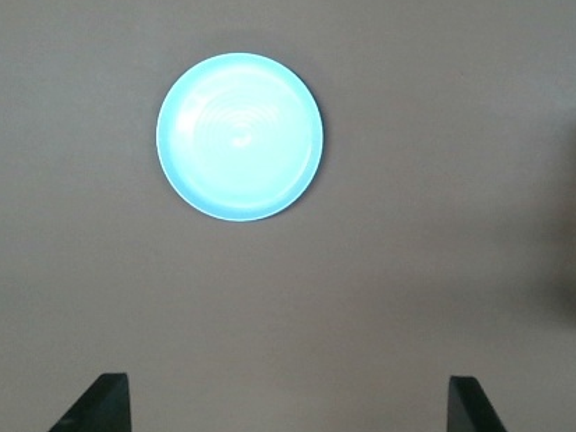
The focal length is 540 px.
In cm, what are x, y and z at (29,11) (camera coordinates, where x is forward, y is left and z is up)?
(62.5, 29.3, 23.3)

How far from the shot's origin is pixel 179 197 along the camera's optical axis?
634mm

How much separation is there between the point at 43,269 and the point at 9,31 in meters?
0.28

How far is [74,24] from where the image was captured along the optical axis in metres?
0.62

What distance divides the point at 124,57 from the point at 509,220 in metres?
0.48

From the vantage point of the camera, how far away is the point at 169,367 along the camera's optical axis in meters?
0.66

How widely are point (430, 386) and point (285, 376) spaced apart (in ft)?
0.56

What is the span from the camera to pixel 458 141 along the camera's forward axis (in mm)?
597

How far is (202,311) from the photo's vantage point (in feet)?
2.12

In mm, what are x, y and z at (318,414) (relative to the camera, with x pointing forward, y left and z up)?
(648, -37, -237)

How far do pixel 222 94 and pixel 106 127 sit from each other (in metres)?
0.14

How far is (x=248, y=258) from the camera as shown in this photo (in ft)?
2.08

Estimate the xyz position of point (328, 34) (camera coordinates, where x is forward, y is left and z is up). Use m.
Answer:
(0.597, -0.046, 0.203)

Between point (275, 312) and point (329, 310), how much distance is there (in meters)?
0.06

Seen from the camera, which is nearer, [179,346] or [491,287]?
[491,287]

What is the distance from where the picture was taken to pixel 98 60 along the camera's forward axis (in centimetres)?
62.4

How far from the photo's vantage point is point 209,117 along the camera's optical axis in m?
0.61

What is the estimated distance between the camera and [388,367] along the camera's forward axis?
2.078 feet

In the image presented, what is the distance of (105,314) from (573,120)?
0.59m

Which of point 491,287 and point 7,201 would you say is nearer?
point 491,287

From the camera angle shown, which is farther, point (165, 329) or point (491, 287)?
point (165, 329)
